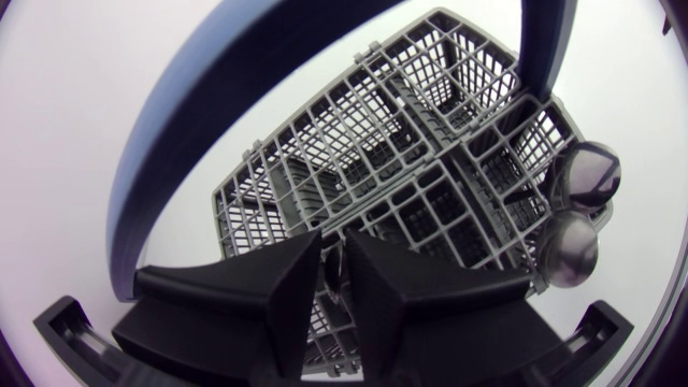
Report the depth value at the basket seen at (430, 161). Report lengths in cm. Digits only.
10.2
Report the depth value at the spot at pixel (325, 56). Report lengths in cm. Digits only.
31.1
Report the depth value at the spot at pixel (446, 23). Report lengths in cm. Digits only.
11.2
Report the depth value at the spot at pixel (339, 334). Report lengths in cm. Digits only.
10.6
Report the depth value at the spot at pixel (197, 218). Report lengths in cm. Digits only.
39.4
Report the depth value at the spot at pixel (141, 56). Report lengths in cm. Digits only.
33.7
